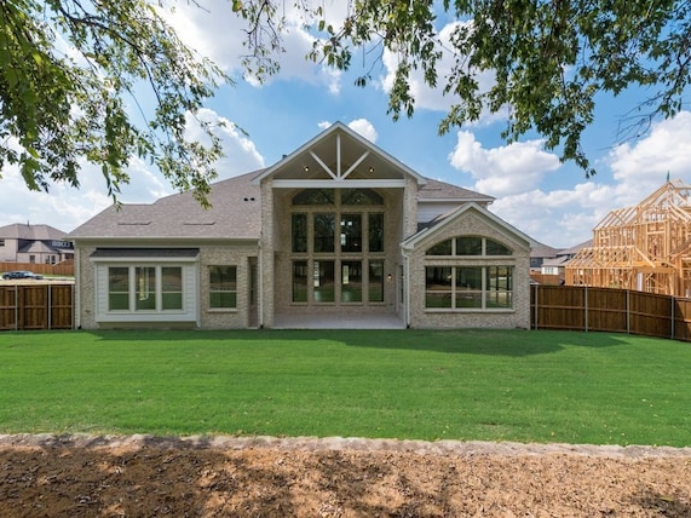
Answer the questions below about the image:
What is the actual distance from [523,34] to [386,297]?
14085 mm

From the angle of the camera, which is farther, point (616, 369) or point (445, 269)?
point (445, 269)

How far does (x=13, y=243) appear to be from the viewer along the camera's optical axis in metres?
60.4

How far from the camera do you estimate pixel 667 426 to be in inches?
207

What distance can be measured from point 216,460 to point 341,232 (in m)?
14.5

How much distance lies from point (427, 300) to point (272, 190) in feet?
24.9

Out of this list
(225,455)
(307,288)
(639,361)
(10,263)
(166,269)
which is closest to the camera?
(225,455)

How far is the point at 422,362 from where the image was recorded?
887 cm

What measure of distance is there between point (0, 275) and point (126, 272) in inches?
1831

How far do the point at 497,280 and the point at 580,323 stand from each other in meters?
3.58

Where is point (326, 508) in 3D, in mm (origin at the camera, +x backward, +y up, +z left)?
(-3481, -2445, 185)

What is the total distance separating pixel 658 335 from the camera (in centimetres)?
1318

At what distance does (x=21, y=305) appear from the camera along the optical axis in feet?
44.5

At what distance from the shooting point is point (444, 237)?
1354 centimetres

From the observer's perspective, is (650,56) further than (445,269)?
No

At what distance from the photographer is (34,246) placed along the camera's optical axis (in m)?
61.7

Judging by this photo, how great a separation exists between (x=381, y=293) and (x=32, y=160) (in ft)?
52.4

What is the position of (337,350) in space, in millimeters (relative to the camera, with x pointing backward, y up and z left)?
(-10081, -2594, 229)

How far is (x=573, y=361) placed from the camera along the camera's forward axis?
29.4 feet

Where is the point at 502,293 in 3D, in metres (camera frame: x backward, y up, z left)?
(-13.66, -1.35, -6.14)

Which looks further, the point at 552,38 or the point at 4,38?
the point at 552,38

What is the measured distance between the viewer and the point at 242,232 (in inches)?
548

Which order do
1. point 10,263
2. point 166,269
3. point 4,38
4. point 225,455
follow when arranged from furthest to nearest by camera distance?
point 10,263, point 166,269, point 225,455, point 4,38
